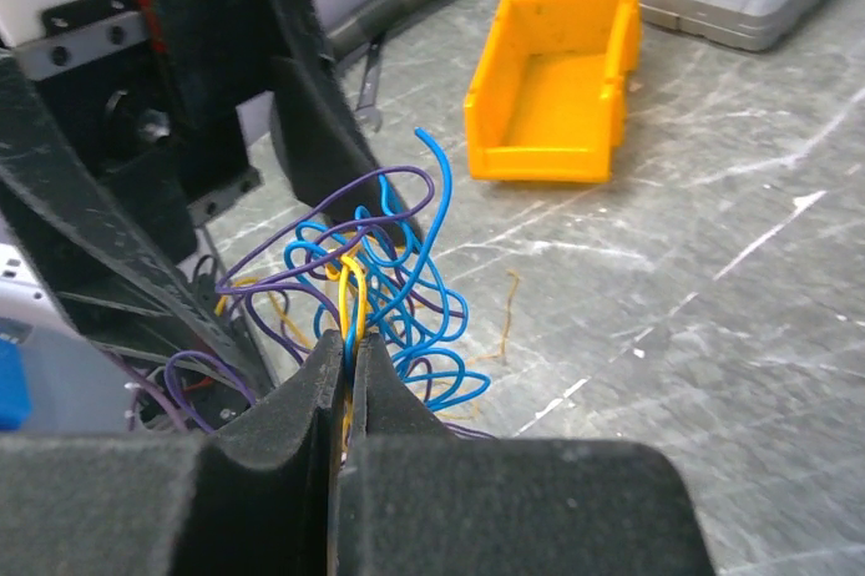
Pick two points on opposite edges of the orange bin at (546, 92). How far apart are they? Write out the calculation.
True span ≈ 12.4 cm
Edge pixels: (475, 75), (624, 80)
Span in the image = √((624 - 475)² + (80 - 75)²) = 149 px
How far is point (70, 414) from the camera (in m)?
0.626
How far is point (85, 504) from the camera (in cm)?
3.0
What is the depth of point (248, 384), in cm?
17.5
